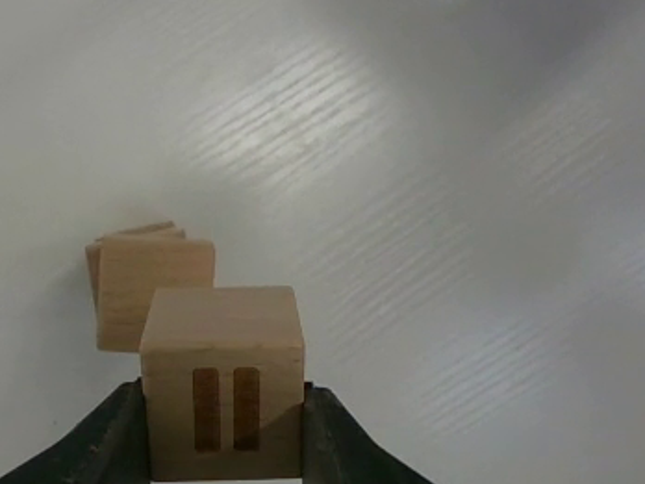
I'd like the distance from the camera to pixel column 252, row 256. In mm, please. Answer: 308mm
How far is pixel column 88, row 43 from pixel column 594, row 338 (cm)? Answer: 25.1cm
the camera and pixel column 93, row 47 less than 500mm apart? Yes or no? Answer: Yes
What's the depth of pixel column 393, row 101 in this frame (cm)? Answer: 31.2cm
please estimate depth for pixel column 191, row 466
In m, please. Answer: 0.137m
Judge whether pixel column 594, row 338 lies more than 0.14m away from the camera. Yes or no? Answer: Yes
